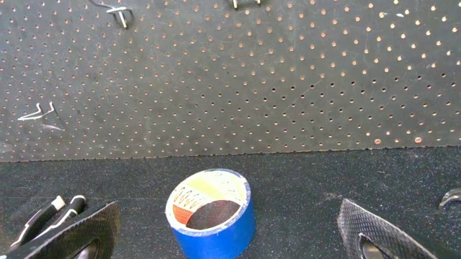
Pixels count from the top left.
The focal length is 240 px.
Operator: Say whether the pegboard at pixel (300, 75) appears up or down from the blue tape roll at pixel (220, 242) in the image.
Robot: up
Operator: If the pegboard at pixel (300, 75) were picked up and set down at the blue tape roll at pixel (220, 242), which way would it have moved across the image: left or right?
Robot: left
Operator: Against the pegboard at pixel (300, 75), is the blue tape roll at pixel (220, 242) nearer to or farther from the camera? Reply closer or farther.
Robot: closer
